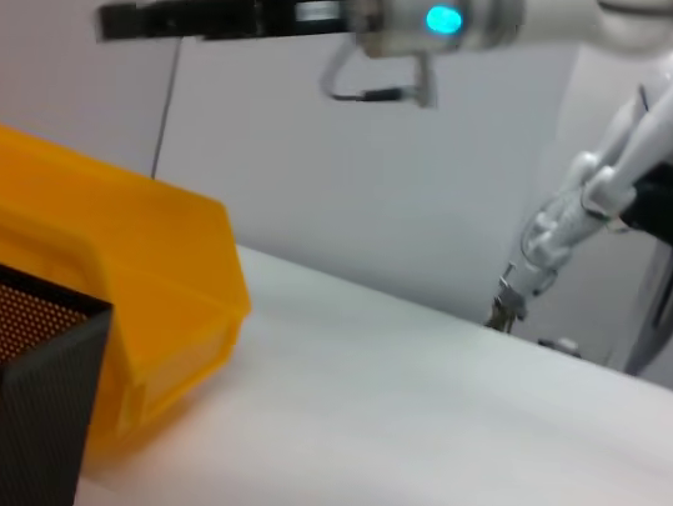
**Okay, pixel (367, 409) versus pixel (371, 305): which one's closer to the camera?**
Pixel (367, 409)

**Would you say pixel (307, 96) is behind pixel (623, 310), depth-wise, from the camera's view?**
No

**whats closer to the camera pixel (277, 140) or pixel (664, 135)**
Pixel (277, 140)

**Could you estimate how far pixel (425, 235) is from the camera?**
About 32 in

**How far does pixel (277, 140) sit from pixel (664, 135)?**
About 52 in

**From pixel (623, 310), how far is pixel (367, 409)?**
About 78 in

**need distance pixel (425, 235) to pixel (307, 96)**
About 8 in

